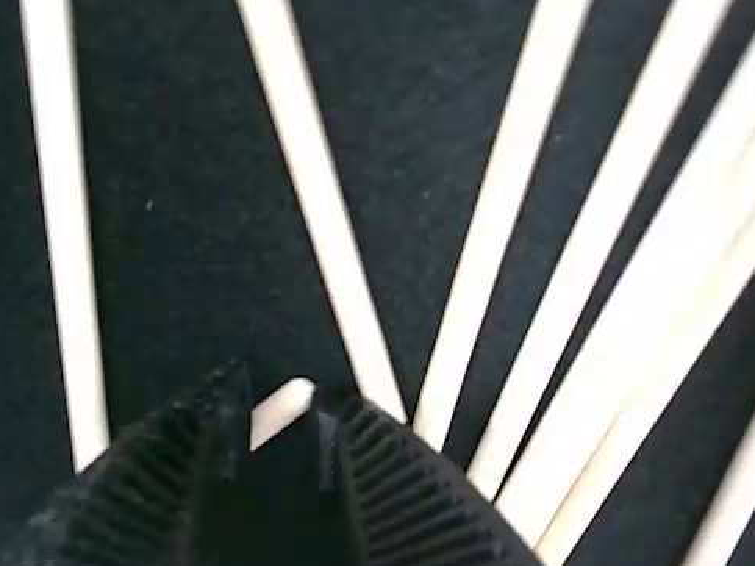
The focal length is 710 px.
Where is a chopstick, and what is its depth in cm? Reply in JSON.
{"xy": [283, 407], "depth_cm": 12.1}
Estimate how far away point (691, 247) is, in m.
0.105
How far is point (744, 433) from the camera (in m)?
0.116
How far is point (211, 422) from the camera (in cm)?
10.9
